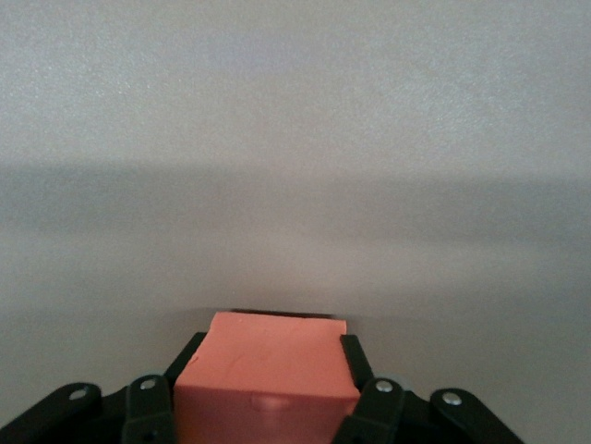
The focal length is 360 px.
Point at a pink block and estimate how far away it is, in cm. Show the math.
Location: (265, 379)
Edges: (178, 378), (350, 378)
Apparent size = 350 - 178 = 172 px
Real size: about 5.8 cm
Depth = focal length * real size / apparent size = 360 * 5.8 / 172 = 12.1 cm
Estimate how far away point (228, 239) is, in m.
0.165
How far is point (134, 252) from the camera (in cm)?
16.6
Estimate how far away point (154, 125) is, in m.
0.153
